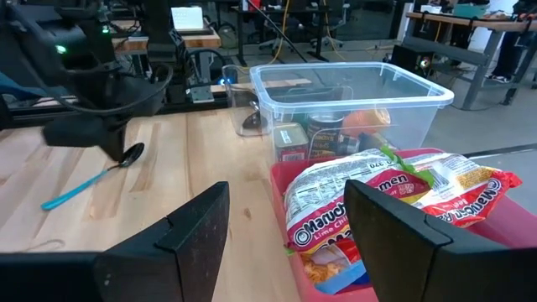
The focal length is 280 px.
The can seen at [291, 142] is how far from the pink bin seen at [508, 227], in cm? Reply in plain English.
As the crow flies, the pink bin seen at [508, 227] to the can seen at [291, 142] is 25.8 cm.
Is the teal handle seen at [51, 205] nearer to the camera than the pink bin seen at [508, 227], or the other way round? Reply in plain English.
Between the pink bin seen at [508, 227] and the teal handle seen at [51, 205], the one that comes first in depth is the pink bin.
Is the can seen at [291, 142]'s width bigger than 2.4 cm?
yes
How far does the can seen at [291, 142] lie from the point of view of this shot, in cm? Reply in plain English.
The distance from the camera to the can seen at [291, 142] is 36.3 cm.
